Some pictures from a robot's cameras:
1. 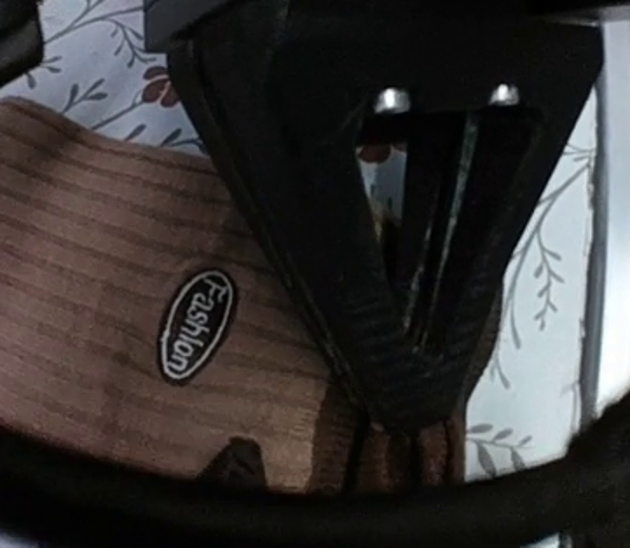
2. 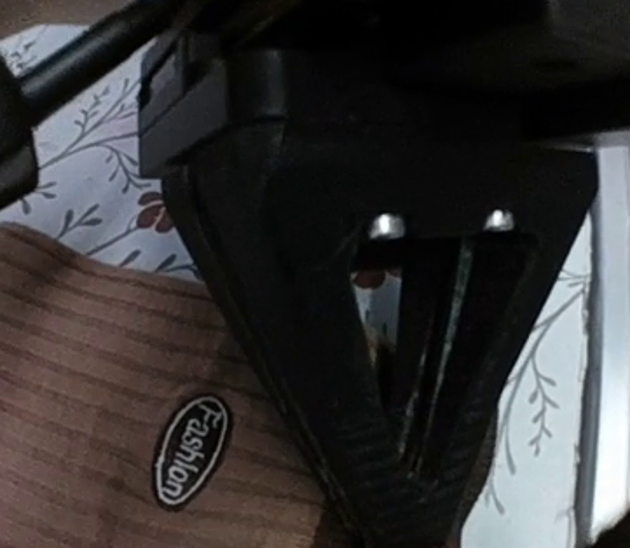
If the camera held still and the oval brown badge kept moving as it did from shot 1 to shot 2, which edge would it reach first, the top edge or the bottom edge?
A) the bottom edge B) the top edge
A) the bottom edge
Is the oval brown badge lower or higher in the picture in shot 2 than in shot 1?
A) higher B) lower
B) lower
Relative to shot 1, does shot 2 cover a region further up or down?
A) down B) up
B) up
